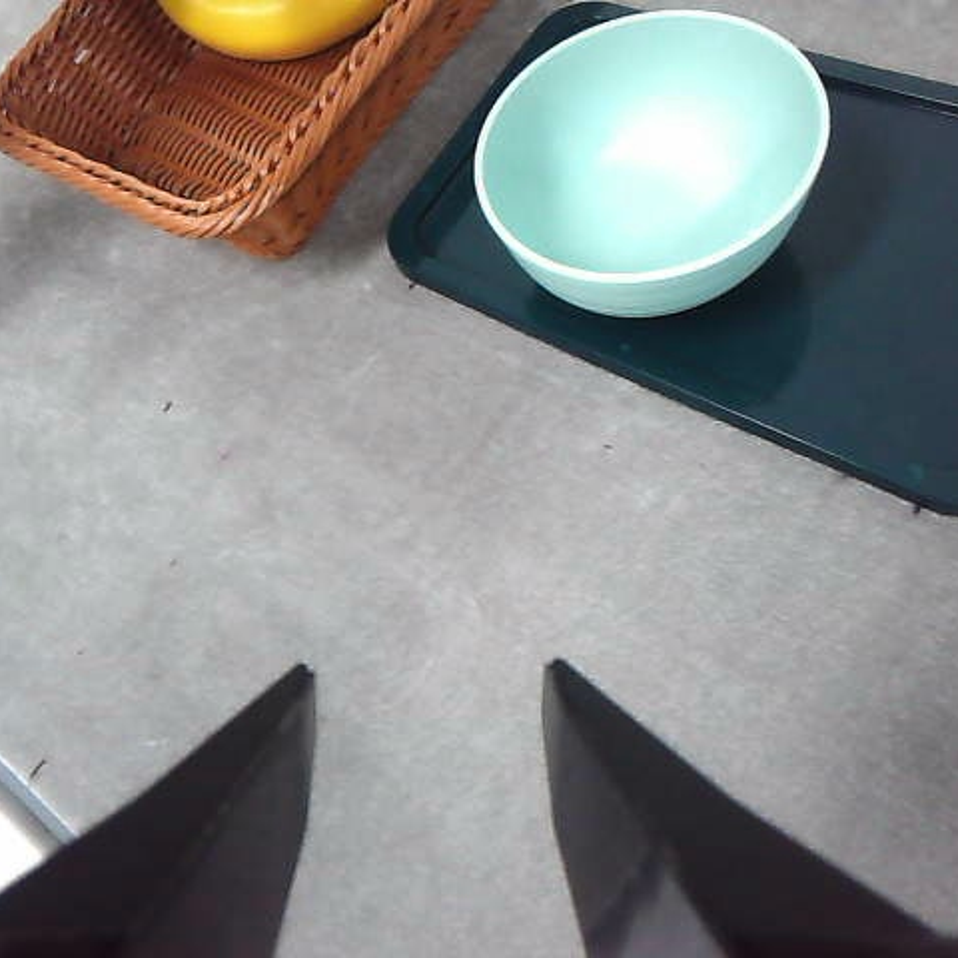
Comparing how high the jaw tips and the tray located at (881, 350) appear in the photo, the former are lower.
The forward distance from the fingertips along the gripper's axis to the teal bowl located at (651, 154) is 285 mm.
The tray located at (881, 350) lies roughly 261 mm from the fingertips.
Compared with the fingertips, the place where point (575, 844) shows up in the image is lower.
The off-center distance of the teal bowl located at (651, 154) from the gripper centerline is 92 mm right.
